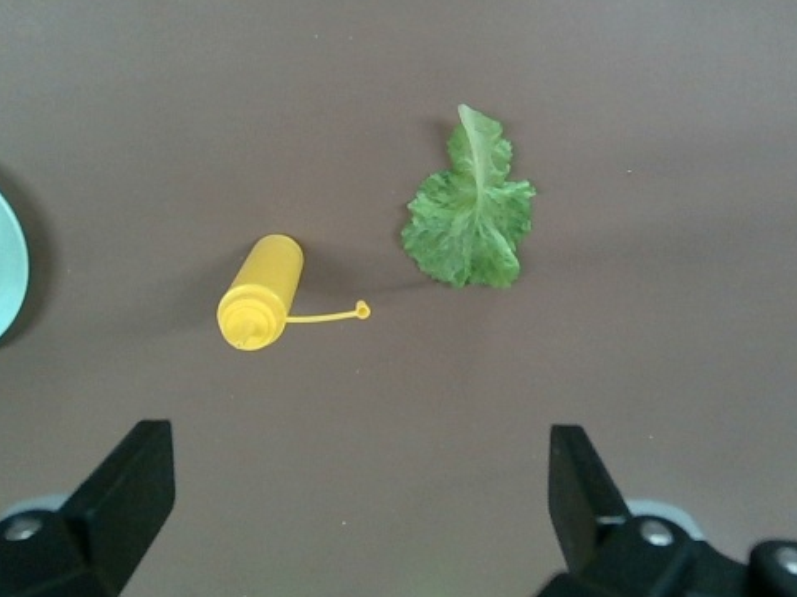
If the arm slides the yellow squeeze bottle @ x=257, y=303 to the left in the image, does that move it away from or toward the leaf?
Answer:
Away from.
A cursor meant for the yellow squeeze bottle @ x=257, y=303 was placed on the leaf by mistake. Which direction, as seen in this photo, corrects it: right or left?
Answer:
Left.
